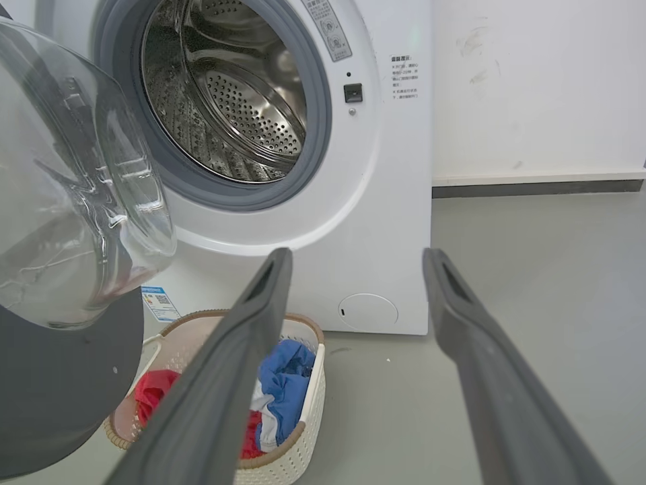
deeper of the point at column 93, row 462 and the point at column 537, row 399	the point at column 93, row 462
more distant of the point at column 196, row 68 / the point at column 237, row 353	the point at column 196, row 68
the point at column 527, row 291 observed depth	723 millimetres
